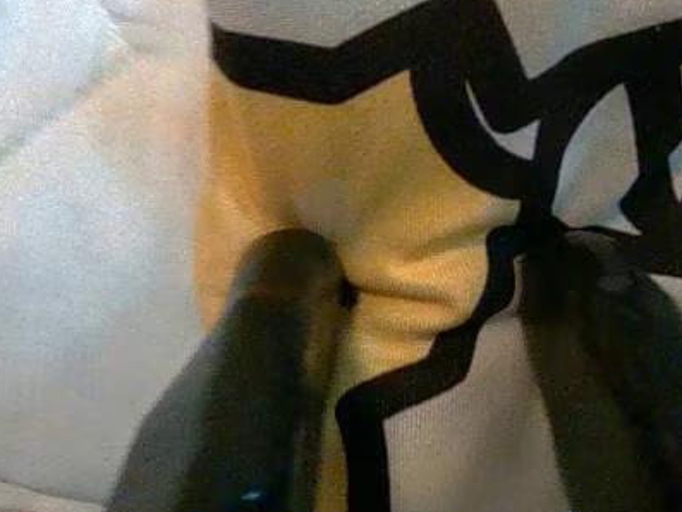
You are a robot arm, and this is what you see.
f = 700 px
Relative to the camera, the spot at pixel <148, 36> sits at a depth of 0.108 m.
The scene depth at the spot at pixel <383, 263> is 0.096 m.
In this image, the depth of the spot at pixel <219, 31> is roughly 0.080 m.
Along the camera's viewing axis, the spot at pixel <129, 320> is 0.113 m out.
Out of the spot at pixel <347, 487> and the spot at pixel <270, 7>, the one further from the camera is the spot at pixel <347, 487>.
The distance of the spot at pixel <323, 229> from the spot at pixel <270, 7> is about 0.034 m.
The distance between the camera and the spot at pixel <323, 229> comes out to 0.099 m.
